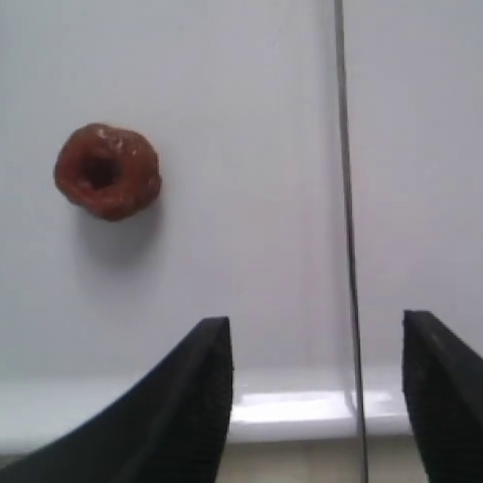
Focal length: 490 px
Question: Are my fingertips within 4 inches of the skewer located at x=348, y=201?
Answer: Yes

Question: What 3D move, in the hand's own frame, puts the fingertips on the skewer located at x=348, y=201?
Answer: Right by 0.4 inches, then up by 1.0 inches, then forward by 1.6 inches

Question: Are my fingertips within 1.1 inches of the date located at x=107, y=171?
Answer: No

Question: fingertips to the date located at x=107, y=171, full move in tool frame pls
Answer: Left by 2.1 inches, then up by 1.5 inches, then forward by 0.8 inches

